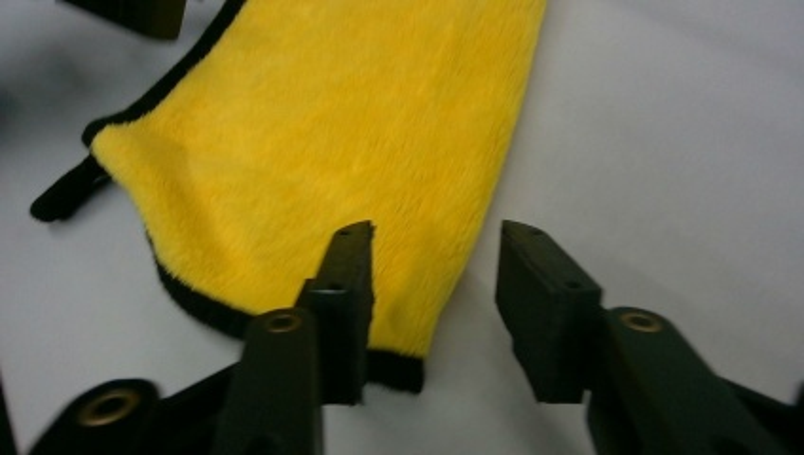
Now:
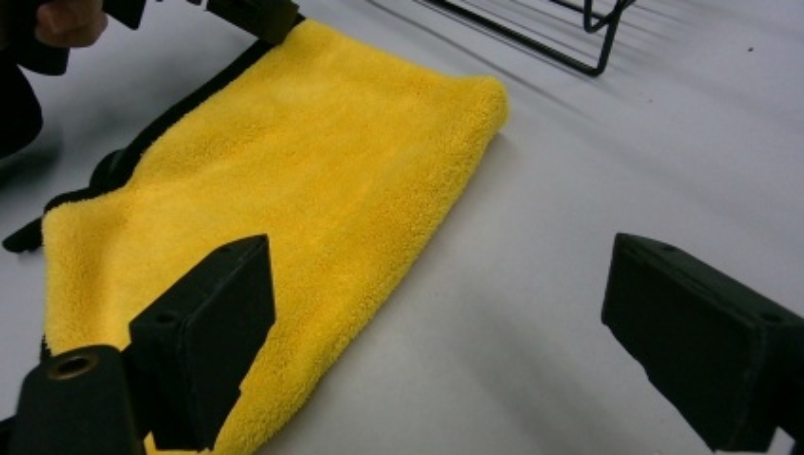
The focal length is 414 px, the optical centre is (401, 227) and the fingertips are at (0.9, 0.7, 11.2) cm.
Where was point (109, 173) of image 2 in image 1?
[147, 91]
